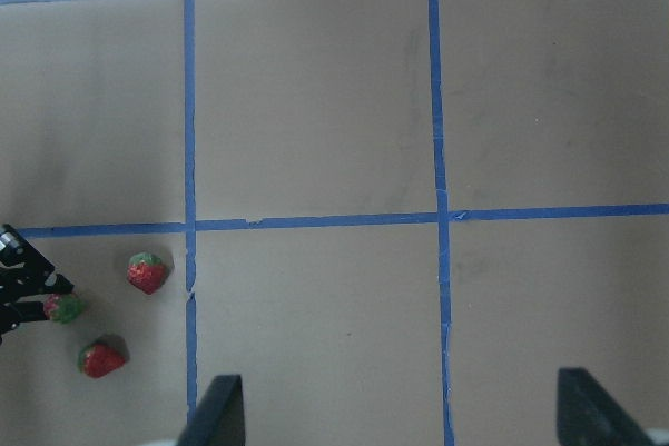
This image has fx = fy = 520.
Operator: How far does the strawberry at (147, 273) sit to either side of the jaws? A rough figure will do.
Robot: left 21 cm
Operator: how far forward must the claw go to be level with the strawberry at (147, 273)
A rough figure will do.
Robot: 31 cm
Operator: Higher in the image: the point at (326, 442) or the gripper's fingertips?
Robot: the gripper's fingertips
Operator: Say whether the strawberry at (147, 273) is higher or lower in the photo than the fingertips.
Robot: higher
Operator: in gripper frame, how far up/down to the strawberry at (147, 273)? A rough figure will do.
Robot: down 4 cm
